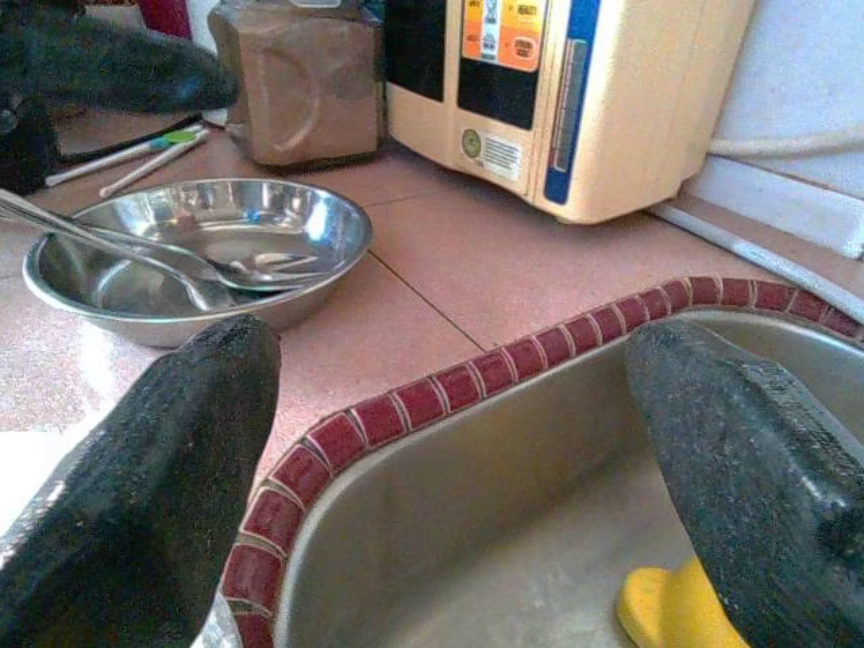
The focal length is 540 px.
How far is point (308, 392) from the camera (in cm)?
22.8
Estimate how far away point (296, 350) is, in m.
0.250
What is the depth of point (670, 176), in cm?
34.5
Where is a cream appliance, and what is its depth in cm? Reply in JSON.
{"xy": [581, 104], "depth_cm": 29.1}
